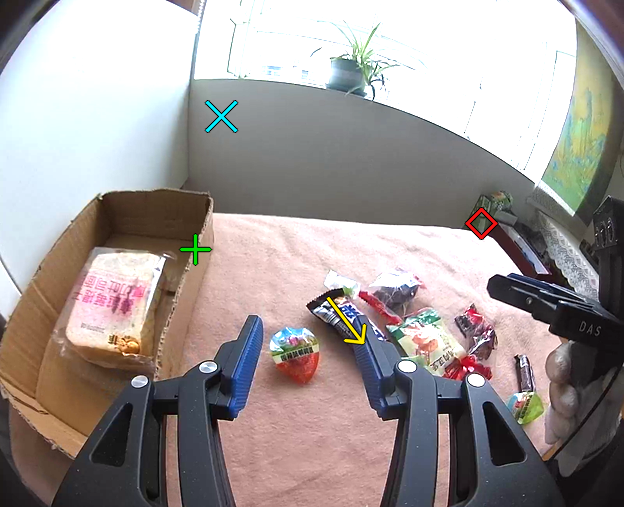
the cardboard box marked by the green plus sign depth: 7 inches
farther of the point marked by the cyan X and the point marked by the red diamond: the point marked by the red diamond
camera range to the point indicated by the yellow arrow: 4 inches
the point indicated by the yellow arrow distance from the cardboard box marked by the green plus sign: 6 inches
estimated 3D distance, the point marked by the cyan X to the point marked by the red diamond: 41 inches
